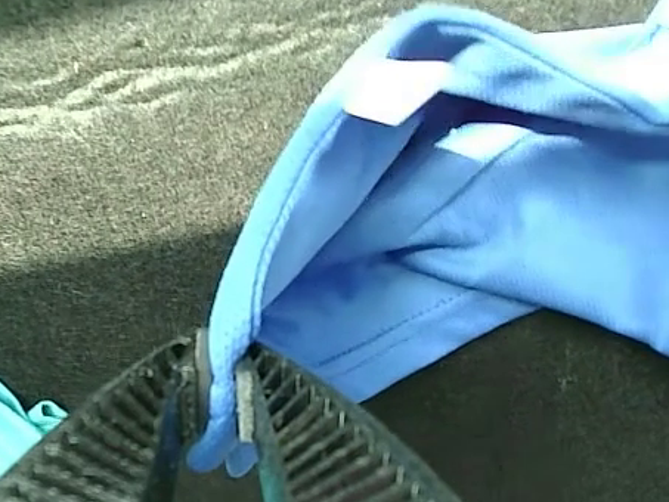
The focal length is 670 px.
Relative to the camera, the blue shirt seen at [532, 210] sits at a depth of 21.0 cm.
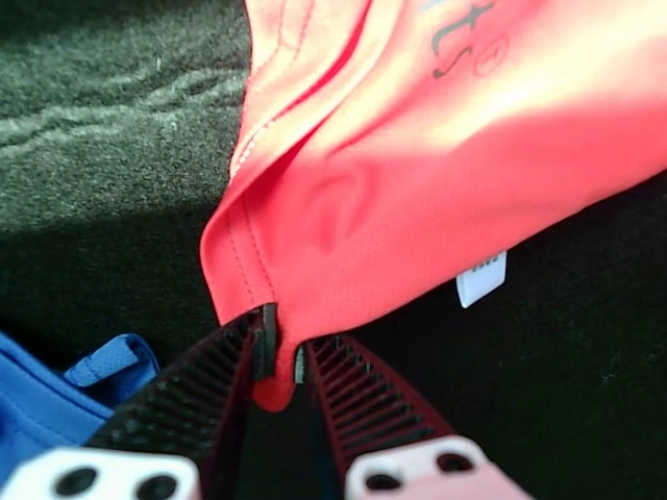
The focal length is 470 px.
Relative to the camera, the blue cloth seen at [46, 401] sits at a depth of 14.8 cm.
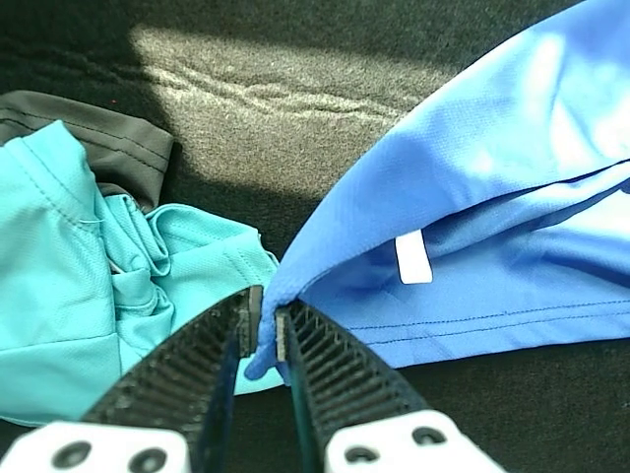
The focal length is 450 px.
Relative to the camera, the teal shirt seen at [80, 286] sits at a depth of 19.6 cm.
